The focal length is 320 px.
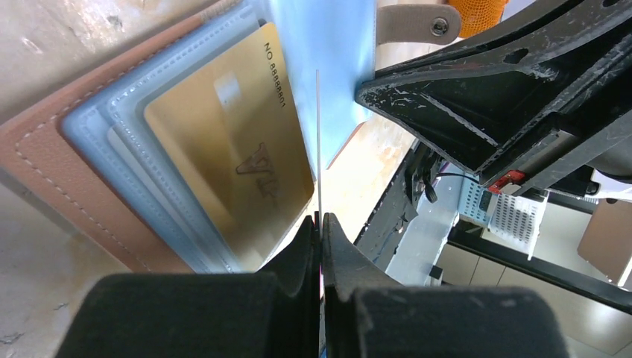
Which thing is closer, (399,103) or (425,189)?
(399,103)

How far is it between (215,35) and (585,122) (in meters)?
0.152

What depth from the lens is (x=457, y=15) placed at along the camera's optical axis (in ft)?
0.549

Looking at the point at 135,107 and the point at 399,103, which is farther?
the point at 399,103

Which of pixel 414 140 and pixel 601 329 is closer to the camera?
pixel 414 140

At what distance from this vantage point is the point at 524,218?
0.701 m

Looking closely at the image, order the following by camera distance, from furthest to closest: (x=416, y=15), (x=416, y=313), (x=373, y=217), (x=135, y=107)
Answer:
(x=373, y=217) → (x=416, y=15) → (x=135, y=107) → (x=416, y=313)

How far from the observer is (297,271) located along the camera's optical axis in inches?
3.19

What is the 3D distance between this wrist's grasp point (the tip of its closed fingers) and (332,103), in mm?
62

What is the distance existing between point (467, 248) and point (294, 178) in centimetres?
473.0

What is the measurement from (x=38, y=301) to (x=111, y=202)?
1.28 inches

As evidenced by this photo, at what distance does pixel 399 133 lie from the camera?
0.954 feet

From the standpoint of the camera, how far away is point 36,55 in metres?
0.068

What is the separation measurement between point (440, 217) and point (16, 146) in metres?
0.653

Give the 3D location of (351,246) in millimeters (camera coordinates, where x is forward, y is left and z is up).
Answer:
(101, -9, -21)

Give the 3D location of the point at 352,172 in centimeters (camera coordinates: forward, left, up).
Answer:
(23.1, -2.3, 0.5)

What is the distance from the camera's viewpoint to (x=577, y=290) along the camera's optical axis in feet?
10.987

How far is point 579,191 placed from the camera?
30.6 centimetres

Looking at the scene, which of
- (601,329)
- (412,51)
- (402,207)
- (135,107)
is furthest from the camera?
(601,329)

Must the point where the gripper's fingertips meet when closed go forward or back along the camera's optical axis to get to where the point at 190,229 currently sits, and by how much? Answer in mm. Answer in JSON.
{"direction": "back", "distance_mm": 46}

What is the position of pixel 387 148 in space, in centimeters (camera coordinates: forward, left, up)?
(27.7, -5.7, 2.6)

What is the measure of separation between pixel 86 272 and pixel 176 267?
0.080 ft

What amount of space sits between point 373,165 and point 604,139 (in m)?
0.149

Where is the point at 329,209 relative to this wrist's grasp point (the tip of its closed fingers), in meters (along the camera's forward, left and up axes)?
(0.066, -0.005, -0.001)

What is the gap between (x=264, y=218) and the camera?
12.9cm

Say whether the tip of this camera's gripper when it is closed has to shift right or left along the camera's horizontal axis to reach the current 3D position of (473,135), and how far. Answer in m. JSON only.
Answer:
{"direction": "right", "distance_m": 0.081}

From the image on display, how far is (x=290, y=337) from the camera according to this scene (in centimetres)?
4.8
